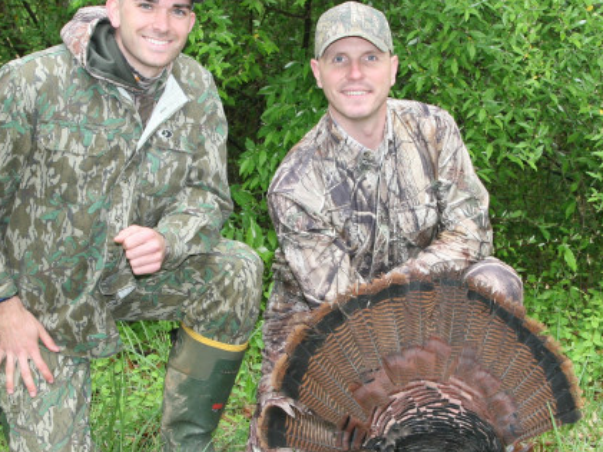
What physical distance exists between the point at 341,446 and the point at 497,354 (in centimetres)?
60

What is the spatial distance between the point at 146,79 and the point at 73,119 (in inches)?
12.0

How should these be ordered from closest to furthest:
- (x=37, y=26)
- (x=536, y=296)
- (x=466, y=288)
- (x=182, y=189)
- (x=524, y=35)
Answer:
(x=466, y=288) < (x=182, y=189) < (x=524, y=35) < (x=536, y=296) < (x=37, y=26)

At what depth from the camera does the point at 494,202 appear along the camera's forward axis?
19.1 ft

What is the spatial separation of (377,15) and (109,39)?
1031mm

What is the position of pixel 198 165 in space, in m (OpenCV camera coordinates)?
(-0.39, -0.23, 3.69)

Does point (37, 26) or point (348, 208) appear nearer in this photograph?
point (348, 208)

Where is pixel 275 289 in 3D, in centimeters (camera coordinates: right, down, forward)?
(-11, 26, 396)

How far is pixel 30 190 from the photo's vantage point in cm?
342

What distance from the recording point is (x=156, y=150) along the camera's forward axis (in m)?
3.56

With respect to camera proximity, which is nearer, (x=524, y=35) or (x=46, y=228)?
(x=46, y=228)

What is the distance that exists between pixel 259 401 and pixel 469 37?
6.70ft

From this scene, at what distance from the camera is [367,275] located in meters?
3.87

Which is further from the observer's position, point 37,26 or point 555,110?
point 37,26

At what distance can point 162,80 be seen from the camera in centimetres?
358

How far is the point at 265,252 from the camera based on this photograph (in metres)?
4.93

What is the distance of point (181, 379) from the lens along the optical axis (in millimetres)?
3623

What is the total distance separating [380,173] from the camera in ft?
12.7

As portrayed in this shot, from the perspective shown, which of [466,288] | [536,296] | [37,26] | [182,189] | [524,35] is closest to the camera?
[466,288]

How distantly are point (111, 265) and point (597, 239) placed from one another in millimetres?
3856

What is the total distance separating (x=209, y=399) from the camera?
3.65 m

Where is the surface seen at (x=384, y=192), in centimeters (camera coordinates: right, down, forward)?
(33, -13, 387)

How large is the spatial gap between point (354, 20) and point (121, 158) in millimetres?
1031
